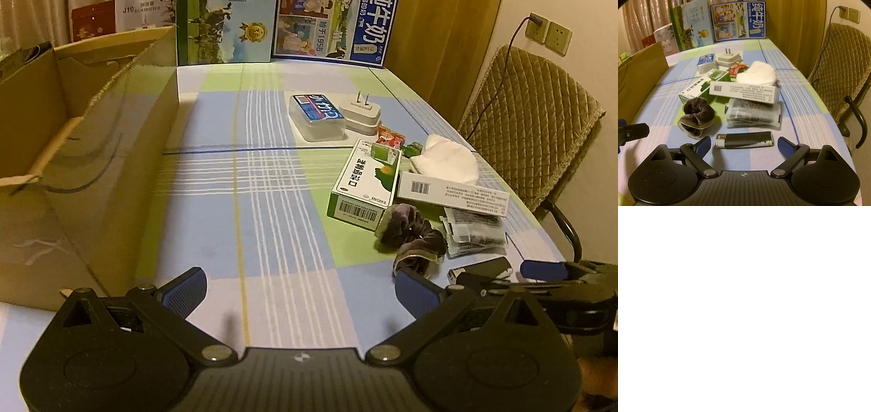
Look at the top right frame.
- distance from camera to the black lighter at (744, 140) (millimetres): 164
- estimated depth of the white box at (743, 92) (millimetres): 193
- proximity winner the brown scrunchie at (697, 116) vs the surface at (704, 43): brown scrunchie at (697, 116)
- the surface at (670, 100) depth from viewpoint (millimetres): 261
